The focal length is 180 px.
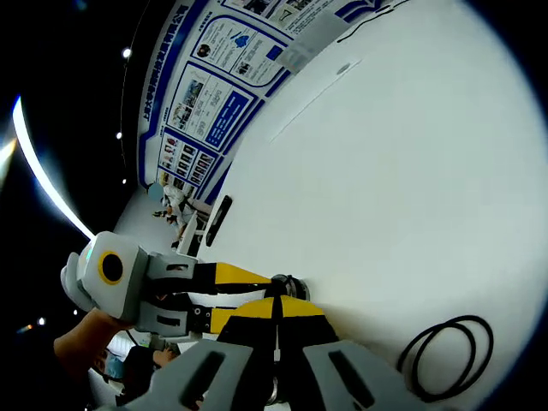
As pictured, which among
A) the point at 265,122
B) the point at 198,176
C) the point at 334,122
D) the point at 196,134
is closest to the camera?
the point at 334,122

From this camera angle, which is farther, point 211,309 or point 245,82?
point 245,82

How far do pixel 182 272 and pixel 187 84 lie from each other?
247.2 centimetres

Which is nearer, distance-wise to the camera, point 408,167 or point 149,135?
point 408,167

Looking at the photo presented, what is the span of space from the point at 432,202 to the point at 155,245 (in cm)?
430.5

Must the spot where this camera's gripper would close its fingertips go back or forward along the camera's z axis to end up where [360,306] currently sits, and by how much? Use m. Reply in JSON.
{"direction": "back", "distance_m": 0.034}

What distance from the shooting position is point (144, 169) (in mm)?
2996

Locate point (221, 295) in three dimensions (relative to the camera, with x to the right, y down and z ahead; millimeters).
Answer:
(-95, 141, 276)

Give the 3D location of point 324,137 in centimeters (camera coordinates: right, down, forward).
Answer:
(6.3, -10.0, 22.1)

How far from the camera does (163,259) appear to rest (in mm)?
154

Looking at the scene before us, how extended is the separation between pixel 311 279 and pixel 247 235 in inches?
6.71

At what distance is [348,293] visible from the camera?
10.4cm

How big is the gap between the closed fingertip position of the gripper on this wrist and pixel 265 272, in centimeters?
7.3

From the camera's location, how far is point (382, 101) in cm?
14.6

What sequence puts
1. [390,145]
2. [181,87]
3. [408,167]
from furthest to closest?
[181,87], [390,145], [408,167]

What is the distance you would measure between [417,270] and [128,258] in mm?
217

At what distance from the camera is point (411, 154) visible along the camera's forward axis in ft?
0.331

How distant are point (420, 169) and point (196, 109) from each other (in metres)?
2.592

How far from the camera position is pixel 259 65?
149.3 cm

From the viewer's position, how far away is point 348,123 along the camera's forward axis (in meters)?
0.188

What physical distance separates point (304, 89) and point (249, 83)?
171.8 cm

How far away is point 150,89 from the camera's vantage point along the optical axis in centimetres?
162.7

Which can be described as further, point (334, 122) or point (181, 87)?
point (181, 87)

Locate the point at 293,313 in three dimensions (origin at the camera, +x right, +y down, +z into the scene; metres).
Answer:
(0.008, 0.052, 0.083)

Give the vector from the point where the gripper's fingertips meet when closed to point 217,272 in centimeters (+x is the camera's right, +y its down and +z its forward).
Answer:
(-5.4, -1.1, 1.6)

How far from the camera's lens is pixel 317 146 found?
22.7 cm

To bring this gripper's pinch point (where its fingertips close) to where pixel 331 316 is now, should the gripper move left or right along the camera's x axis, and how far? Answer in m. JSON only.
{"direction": "right", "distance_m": 0.032}
